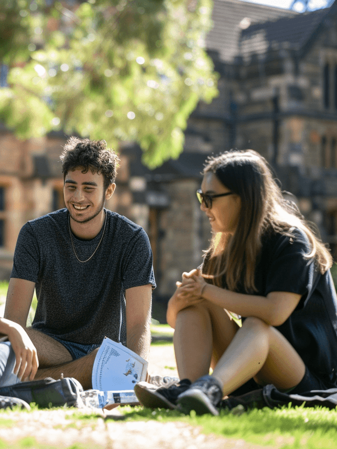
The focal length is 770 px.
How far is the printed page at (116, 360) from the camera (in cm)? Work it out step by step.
Opposite edges: (93, 364), (147, 364)
Real size ≈ 29.3 cm
Size in the image = 147 − 93 = 54 px
Distance from the camera = focal length × real size / size in the image = 770 × 29.3 / 54 = 417.8 cm
